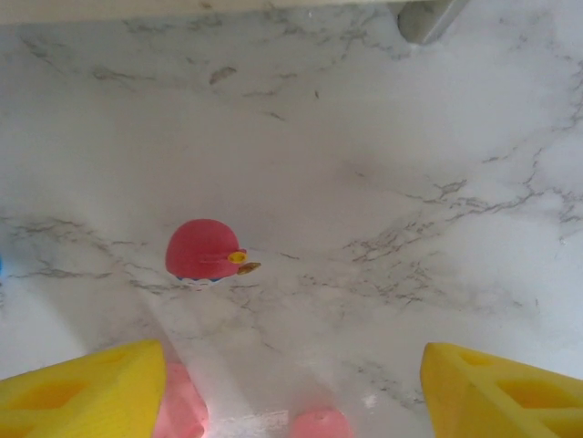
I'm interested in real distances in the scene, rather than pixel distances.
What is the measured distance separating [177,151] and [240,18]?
0.074 meters

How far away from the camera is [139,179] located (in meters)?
0.174

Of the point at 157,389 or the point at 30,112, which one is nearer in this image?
the point at 157,389

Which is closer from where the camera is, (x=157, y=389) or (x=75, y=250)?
(x=157, y=389)

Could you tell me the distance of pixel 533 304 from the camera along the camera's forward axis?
187 mm

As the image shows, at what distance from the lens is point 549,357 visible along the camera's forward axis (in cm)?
18.7

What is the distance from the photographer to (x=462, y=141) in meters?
0.186

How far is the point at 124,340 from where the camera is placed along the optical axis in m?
0.172

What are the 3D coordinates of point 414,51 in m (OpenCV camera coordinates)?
(0.064, -0.089, 0.186)

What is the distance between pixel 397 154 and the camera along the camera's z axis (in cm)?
18.4

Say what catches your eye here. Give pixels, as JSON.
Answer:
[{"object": "red-capped toy", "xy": [202, 249]}]

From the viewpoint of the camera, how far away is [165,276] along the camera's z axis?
174mm

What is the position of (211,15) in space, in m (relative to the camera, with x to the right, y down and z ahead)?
(-0.040, -0.104, 0.179)

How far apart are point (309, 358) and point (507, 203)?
13.1 cm

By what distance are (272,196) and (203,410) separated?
104mm

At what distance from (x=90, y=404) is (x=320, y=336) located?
0.422 feet

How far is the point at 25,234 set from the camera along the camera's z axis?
0.558ft
